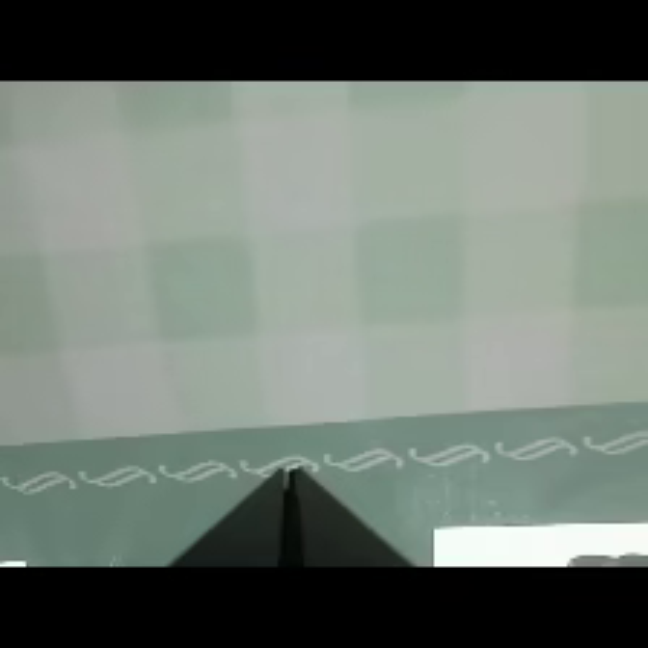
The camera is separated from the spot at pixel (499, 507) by 30.2 centimetres.
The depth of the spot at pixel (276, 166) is 25.3 centimetres.
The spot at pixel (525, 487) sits 29.8 centimetres from the camera.
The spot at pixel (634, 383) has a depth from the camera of 27.7 centimetres.
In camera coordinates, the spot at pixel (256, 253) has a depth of 26.1 centimetres.
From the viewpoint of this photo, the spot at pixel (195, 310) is 27.1 centimetres away.
